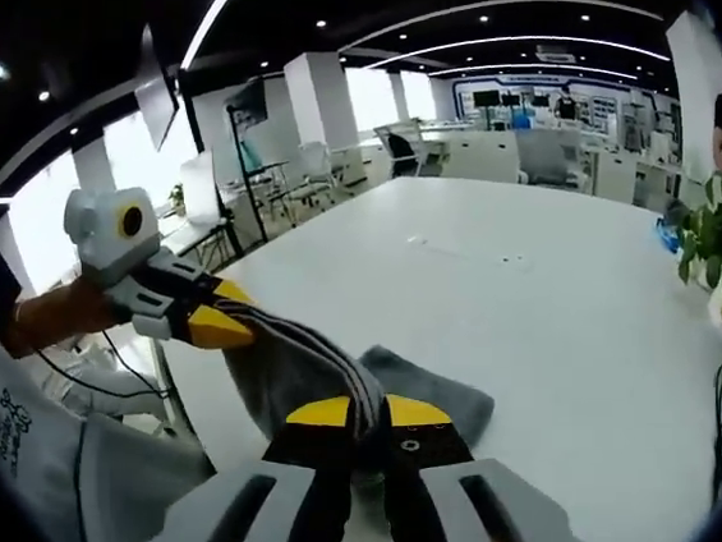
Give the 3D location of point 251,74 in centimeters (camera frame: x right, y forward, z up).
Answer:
(-203.6, 373.3, 366.1)

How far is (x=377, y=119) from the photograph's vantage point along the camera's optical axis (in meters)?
5.121

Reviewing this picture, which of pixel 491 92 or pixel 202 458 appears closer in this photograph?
pixel 202 458

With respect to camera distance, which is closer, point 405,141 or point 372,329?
point 372,329

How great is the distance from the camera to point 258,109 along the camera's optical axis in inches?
60.92

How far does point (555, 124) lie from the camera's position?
6.887ft

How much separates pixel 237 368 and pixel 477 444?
24.5 centimetres

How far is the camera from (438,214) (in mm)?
759

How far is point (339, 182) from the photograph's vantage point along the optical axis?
3.907m

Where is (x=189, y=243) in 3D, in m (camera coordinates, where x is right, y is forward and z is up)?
(-0.521, 0.702, 0.086)

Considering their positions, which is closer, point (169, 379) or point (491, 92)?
point (169, 379)

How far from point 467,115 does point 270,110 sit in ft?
15.750

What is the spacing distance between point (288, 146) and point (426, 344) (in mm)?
5032

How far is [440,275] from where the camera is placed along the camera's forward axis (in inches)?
19.54

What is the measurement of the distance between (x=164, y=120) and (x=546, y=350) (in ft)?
3.491

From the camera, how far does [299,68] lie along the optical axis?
351.2 cm

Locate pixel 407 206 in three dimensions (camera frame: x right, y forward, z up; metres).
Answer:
(0.152, 0.868, 0.214)

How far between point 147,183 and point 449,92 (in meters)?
7.270

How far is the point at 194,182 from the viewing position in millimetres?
813

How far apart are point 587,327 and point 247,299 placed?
442 mm

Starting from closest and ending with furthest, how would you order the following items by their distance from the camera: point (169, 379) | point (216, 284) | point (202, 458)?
point (216, 284), point (202, 458), point (169, 379)

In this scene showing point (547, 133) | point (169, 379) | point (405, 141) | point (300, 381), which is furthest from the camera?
point (405, 141)

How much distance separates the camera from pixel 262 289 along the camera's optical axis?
595mm
